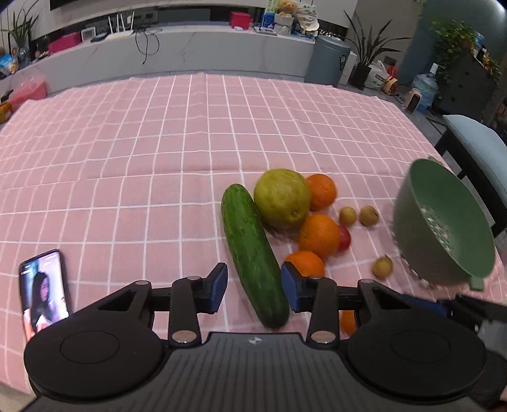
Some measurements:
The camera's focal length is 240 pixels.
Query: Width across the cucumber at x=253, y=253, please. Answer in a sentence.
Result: The estimated width of the cucumber at x=253, y=253 is 4 cm.
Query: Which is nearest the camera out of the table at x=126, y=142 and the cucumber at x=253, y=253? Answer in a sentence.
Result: Out of the table at x=126, y=142 and the cucumber at x=253, y=253, closest to the camera is the cucumber.
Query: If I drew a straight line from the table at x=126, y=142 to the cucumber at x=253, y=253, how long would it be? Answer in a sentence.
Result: The distance of the table at x=126, y=142 from the cucumber at x=253, y=253 is about 26 cm.
